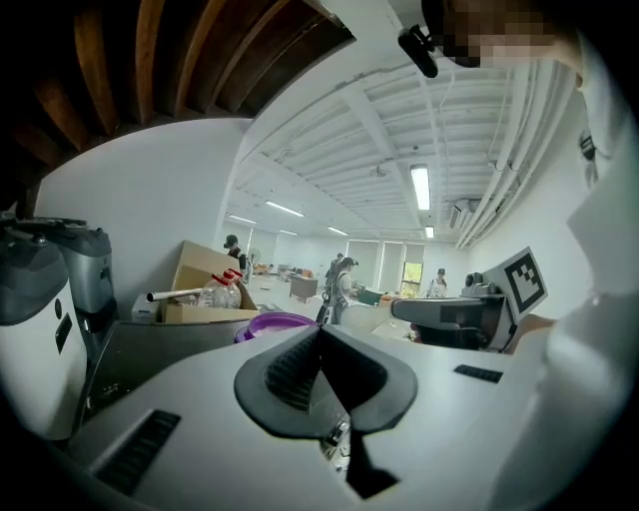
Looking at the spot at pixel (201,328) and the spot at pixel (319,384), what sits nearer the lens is the spot at pixel (319,384).
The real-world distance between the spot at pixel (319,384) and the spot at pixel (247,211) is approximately 17.3ft.
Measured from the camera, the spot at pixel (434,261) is 13.6ft away.
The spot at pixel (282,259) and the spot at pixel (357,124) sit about 15.0ft from each other.
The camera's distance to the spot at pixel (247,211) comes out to 15.3ft.
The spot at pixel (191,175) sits 3.2ft from the camera.
